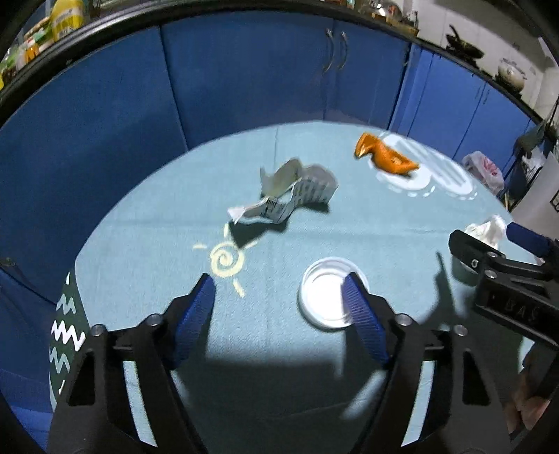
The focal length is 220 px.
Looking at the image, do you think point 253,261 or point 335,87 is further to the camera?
point 335,87

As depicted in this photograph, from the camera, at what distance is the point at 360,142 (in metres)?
0.190

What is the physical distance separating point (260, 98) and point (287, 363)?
38.1cm

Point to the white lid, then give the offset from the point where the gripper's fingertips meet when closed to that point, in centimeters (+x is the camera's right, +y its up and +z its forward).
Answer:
[328, 297], offset (2.8, -0.6, -1.6)

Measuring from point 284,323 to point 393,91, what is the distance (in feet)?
3.768

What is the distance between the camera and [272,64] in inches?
11.74

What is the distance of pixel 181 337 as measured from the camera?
0.069 m

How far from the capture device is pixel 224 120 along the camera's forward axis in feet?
1.022

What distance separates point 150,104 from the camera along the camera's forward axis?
7.97 inches

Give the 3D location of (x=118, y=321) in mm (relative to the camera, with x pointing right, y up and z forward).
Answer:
(-105, -63, 101)

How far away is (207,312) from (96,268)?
0.107 metres

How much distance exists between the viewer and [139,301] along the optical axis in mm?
111

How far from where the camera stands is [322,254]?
5.38 inches

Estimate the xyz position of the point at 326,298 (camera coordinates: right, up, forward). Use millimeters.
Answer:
(27, -42, 114)

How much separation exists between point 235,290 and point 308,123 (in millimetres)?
202

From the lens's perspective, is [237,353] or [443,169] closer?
[237,353]

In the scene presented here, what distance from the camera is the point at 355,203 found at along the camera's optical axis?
16.3cm

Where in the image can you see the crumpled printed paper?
(290, 196)

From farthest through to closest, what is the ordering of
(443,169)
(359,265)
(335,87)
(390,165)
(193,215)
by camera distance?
(335,87), (443,169), (390,165), (193,215), (359,265)
